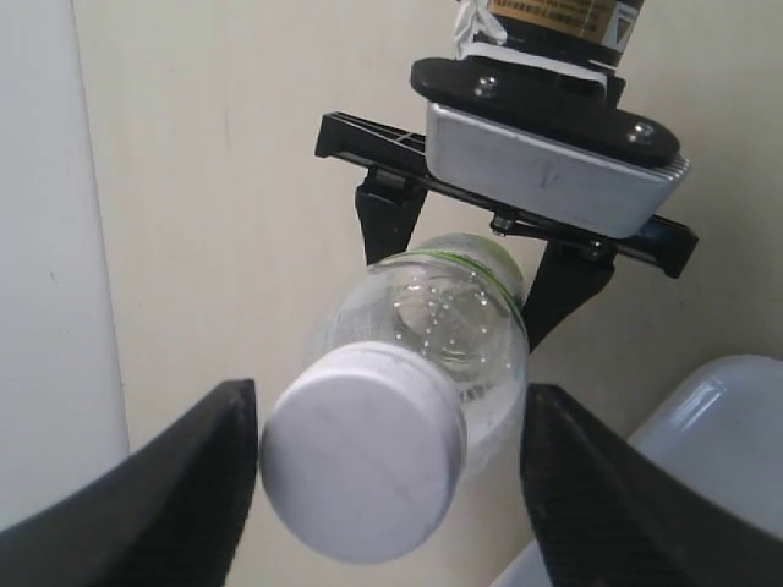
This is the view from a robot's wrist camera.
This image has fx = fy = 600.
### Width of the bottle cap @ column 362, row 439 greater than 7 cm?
no

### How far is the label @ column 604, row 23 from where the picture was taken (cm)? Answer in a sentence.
The label @ column 604, row 23 appears at a camera distance of 21.4 cm.

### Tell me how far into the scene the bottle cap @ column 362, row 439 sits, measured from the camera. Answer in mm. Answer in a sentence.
From the lens, the bottle cap @ column 362, row 439 is about 106 mm away.

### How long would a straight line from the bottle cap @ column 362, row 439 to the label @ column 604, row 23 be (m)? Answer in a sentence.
In the real scene, the bottle cap @ column 362, row 439 and the label @ column 604, row 23 are separated by 0.178 m, point to point.

